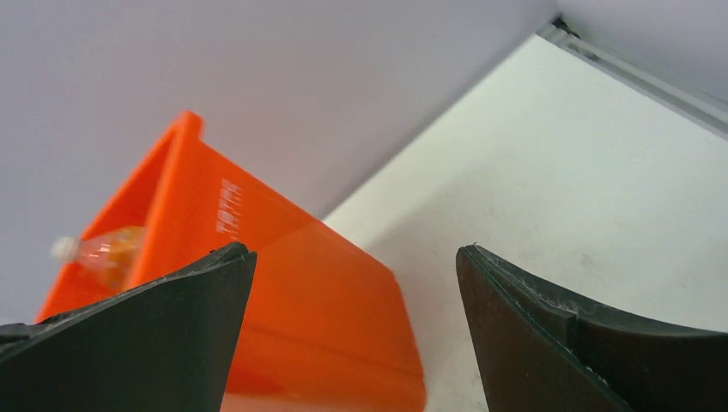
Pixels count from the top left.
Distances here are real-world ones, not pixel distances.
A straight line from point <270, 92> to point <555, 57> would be 45.6 cm long.
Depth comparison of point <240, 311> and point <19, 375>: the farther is point <240, 311>.
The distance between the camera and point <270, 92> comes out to 60.9 cm.
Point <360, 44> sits 58.9 cm from the camera.
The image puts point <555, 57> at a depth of 58.2 cm.
